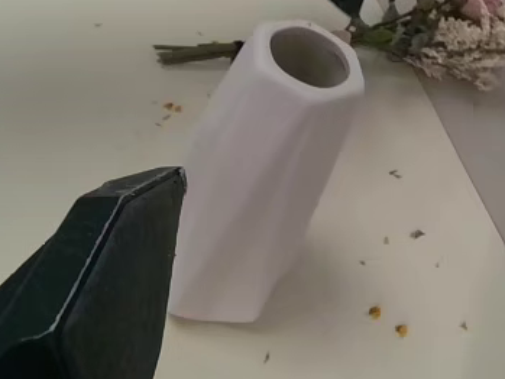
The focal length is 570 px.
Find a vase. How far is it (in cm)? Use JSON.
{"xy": [269, 135], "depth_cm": 20.0}
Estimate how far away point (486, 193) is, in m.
0.418
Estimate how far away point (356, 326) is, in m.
0.303
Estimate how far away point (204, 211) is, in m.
0.230
